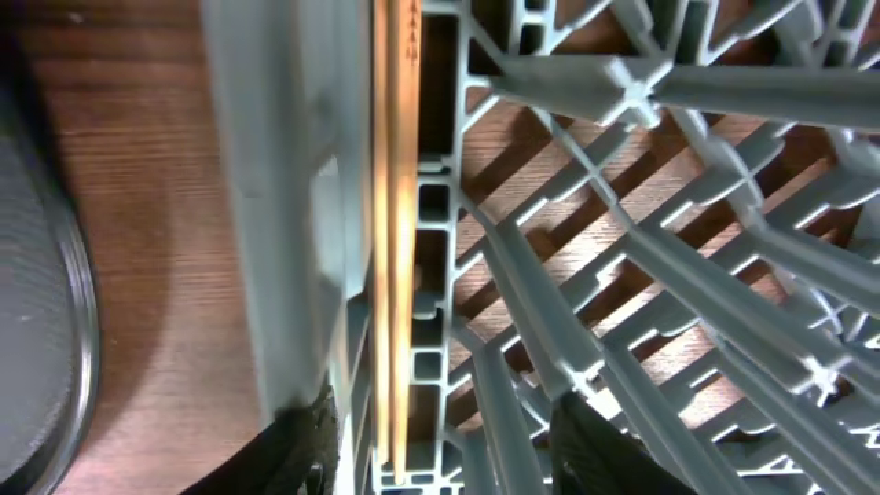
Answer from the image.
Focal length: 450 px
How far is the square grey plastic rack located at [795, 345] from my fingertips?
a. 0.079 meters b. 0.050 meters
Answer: a
